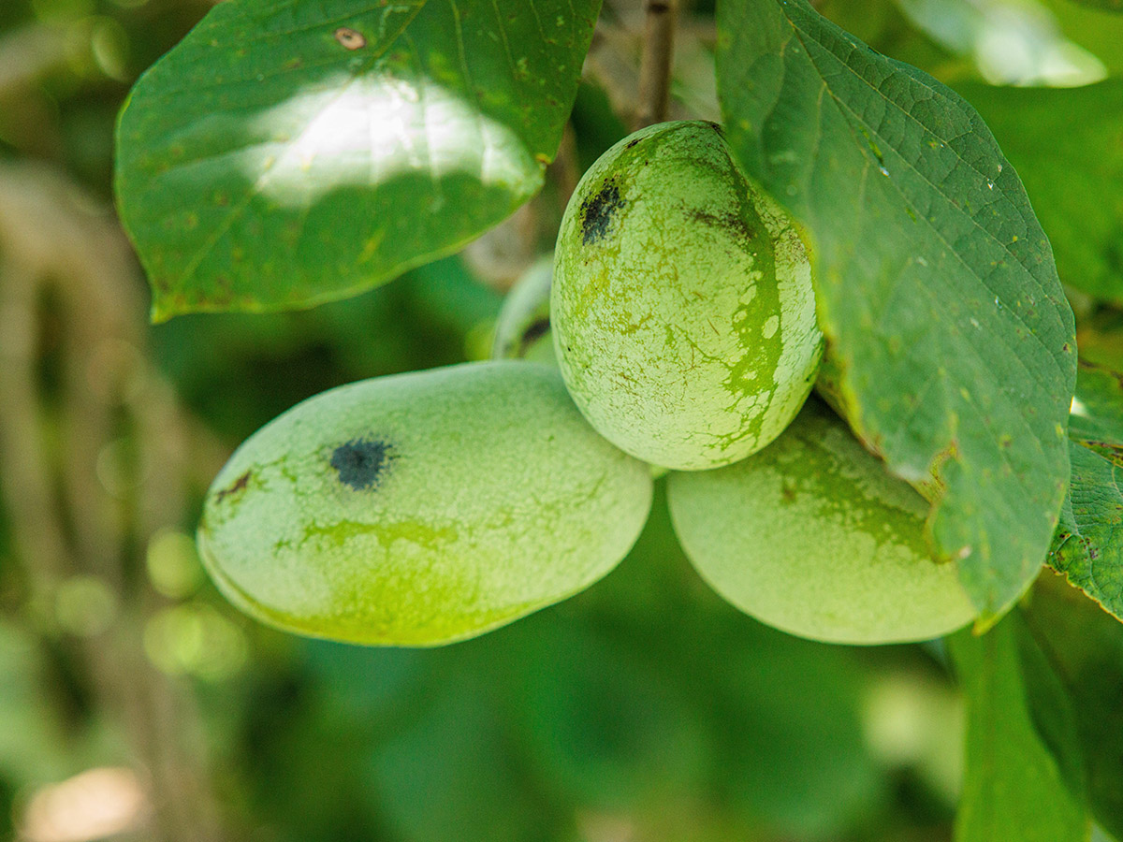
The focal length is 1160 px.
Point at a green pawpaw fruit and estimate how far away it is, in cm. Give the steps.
Position in the image: (421, 506)
Opposite edges: (198, 540), (647, 472)
Size in pixels = √((647 - 198)² + (540 - 472)²) = 454 px
Actual size ≈ 9.5 cm
Distance = focal length · actual size / size in pixels = 1160 · 9.5 / 454 = 24.3 cm
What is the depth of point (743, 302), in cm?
20.5
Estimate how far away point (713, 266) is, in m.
0.203
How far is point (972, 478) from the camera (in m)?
0.174
